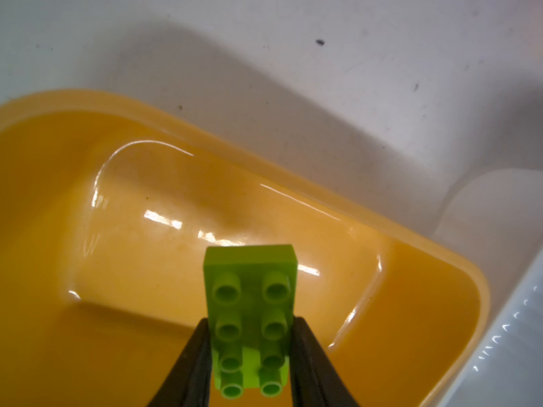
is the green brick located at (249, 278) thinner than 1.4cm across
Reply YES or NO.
NO

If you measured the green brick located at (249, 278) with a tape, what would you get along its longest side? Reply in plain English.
Based on the photo, the length of the green brick located at (249, 278) is estimated at 5.6cm.

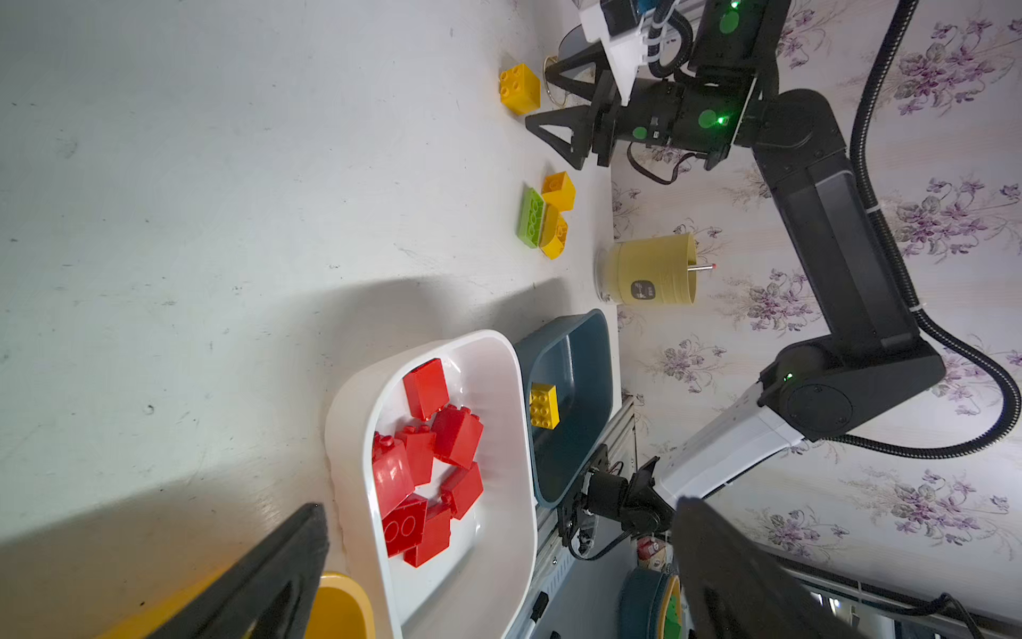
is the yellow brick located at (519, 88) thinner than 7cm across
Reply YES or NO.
YES

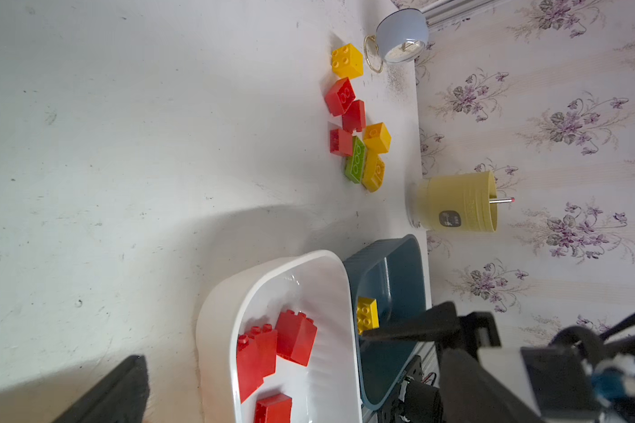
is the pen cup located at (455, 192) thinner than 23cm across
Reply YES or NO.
YES

